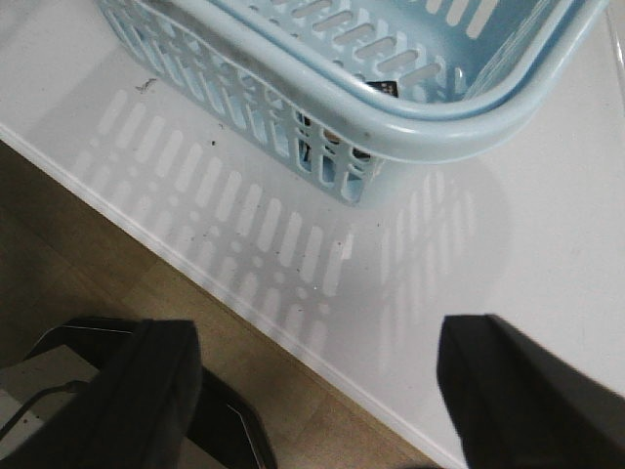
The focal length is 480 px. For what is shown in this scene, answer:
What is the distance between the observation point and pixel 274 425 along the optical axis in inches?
41.69

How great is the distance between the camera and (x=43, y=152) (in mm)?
374

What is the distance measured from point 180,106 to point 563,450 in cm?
37.2

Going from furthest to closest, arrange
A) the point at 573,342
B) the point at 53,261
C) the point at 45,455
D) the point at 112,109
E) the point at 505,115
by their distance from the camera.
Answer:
the point at 53,261, the point at 112,109, the point at 573,342, the point at 505,115, the point at 45,455

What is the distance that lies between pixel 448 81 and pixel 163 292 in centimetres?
91.1

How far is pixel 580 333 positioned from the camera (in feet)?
1.151

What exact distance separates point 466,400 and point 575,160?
36.4 centimetres

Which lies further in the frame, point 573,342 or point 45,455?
point 573,342

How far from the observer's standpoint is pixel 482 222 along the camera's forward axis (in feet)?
1.227

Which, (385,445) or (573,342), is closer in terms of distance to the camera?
(573,342)

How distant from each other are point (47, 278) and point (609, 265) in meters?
1.142

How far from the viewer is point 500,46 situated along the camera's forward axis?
0.360 m

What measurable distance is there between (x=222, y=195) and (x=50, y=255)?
37.80 inches

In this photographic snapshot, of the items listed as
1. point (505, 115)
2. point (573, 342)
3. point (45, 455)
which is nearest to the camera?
point (45, 455)

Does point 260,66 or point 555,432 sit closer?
point 555,432

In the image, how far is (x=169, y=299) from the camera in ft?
3.717

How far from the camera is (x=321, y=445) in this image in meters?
1.052

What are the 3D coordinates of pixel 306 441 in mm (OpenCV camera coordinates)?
(-7, 474, 1053)

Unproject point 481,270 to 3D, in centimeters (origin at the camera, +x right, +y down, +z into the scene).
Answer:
(13.0, 3.5, 36.3)

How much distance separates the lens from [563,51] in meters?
0.196

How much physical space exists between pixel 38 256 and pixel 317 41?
1012 millimetres

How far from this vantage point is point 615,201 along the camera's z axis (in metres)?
0.385

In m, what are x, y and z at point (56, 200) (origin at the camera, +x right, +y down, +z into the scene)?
(-0.623, -0.055, 1.193)
